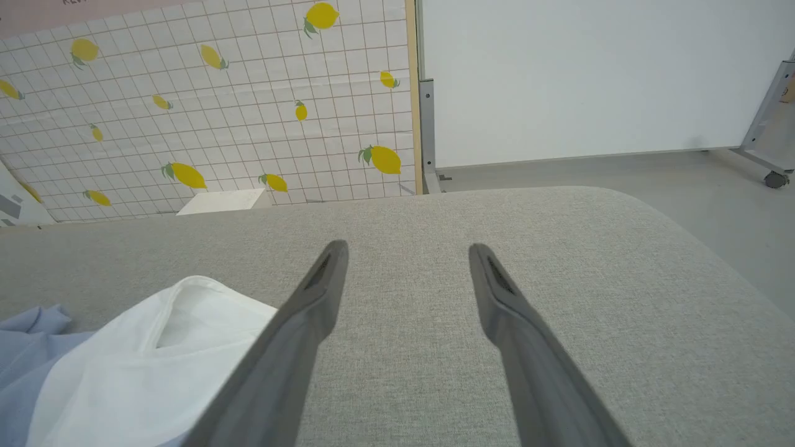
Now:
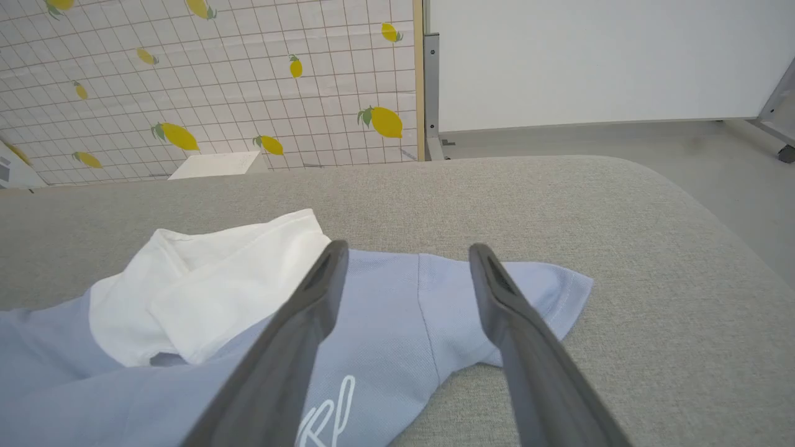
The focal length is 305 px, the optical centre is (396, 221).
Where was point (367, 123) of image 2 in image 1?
[368, 160]
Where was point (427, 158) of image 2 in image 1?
[425, 192]
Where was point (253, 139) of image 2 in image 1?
[259, 177]
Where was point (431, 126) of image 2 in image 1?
[428, 163]
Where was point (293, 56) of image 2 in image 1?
[298, 101]
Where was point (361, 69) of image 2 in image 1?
[362, 112]
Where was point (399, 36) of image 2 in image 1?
[396, 82]
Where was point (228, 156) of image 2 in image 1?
[234, 194]
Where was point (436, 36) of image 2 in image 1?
[430, 81]
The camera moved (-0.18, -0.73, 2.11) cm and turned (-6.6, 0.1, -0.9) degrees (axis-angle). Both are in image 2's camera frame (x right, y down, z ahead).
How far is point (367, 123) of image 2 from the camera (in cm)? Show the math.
Same point in image 1: (368, 160)
Lens distortion: small
With the camera's turn undone = (368, 160) rotated by (6.6, -0.1, 0.9) degrees = (368, 122)
Disparity in x = 368 - 367 = 1 px, too small to triangulate
Depth: about 79.8 cm
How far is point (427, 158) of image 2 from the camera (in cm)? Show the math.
Same point in image 1: (425, 192)
Lens distortion: small
With the camera's turn undone = (425, 192) rotated by (6.6, -0.1, 0.9) degrees = (426, 156)
Disparity in y = 156 - 158 = -2 px, too small to triangulate
Depth: about 93.2 cm
